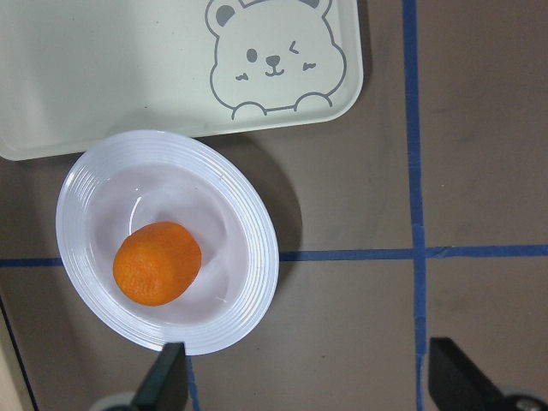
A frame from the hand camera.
1. right shift needed to reach the orange?
No
2. Is the plate at (x=143, y=177) positioned less than 15 centimetres from the arm's fingertips?
No
3. From the camera, how far is the orange? Roughly is fine. Tell me briefly.
About 33 centimetres.
